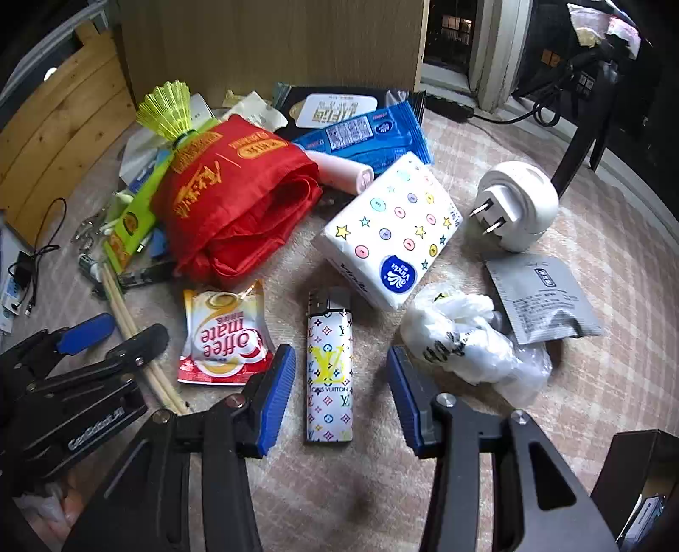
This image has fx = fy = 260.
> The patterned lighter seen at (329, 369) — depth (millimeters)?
The depth is 122 mm.
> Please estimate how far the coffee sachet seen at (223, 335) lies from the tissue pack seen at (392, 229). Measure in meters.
I get 0.105 m.
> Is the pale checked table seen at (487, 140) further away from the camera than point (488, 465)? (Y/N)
Y.
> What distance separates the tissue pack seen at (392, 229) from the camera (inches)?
4.7 in from the camera.
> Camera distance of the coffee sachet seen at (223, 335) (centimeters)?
Its depth is about 13.3 cm.
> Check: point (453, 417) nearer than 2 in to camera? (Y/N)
N.
